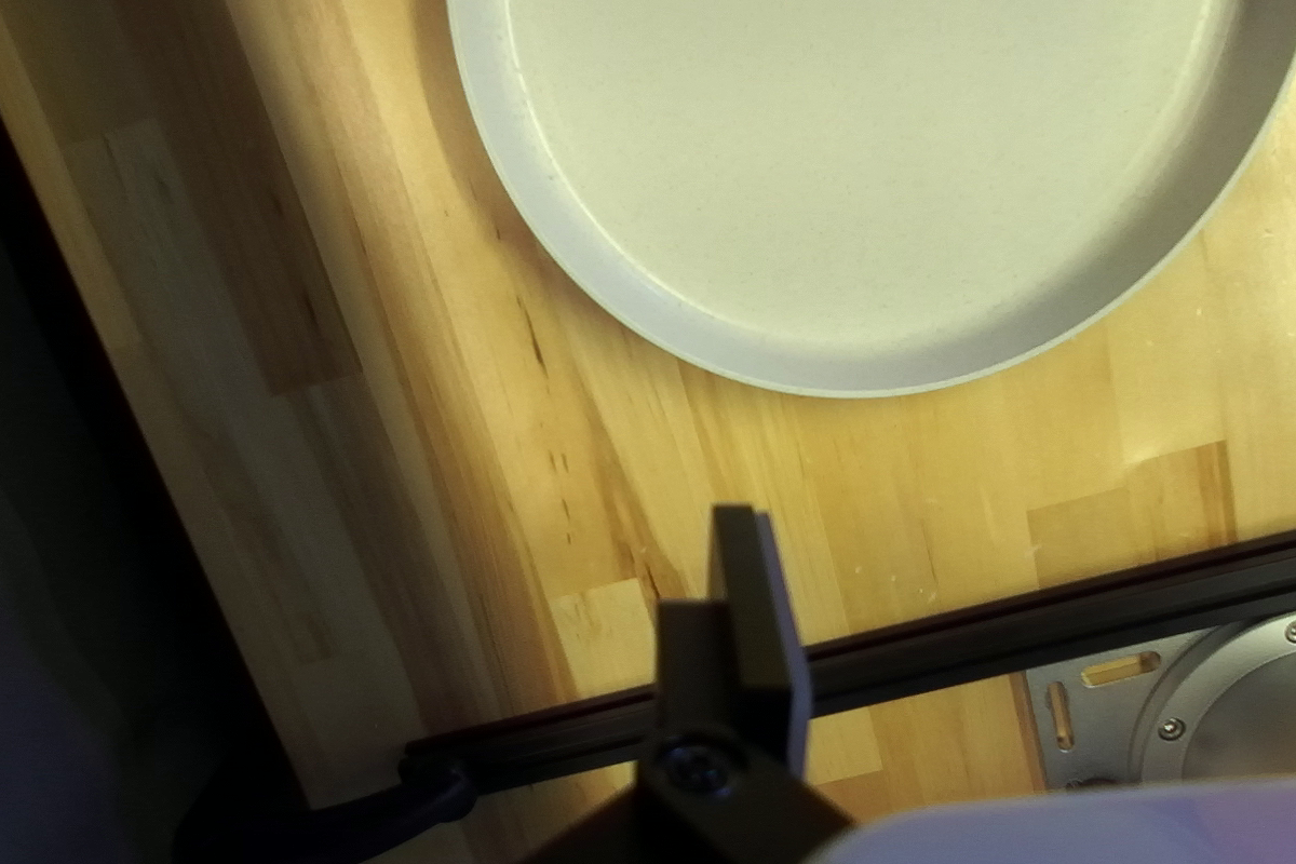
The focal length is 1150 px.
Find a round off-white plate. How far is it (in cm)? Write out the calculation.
Pixel: (862, 154)
Edges: (498, 171), (1237, 171)
Size in pixels = 1237 - 498 = 739 px
Real size ≈ 22.3 cm
Depth = focal length * real size / size in pixels = 1150 * 22.3 / 739 = 34.7 cm
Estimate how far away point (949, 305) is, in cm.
37.6
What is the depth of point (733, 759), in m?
0.104
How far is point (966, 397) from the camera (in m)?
0.392
